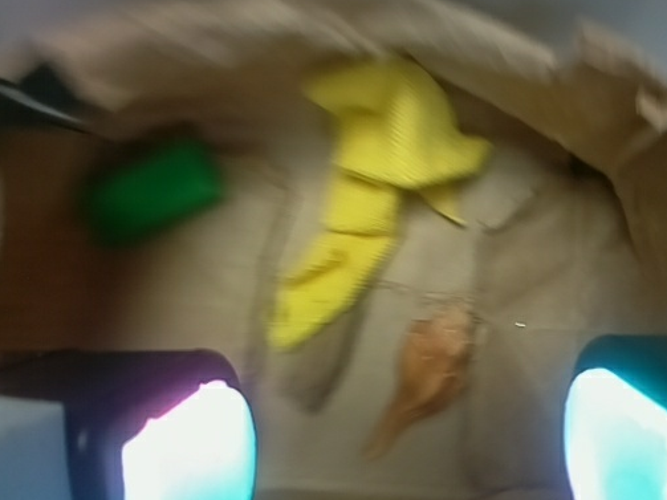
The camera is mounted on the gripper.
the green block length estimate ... 6.7 cm.
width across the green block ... 3.4 cm.
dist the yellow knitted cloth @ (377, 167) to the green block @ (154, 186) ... 10.7 cm.
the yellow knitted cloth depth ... 18.3 cm.
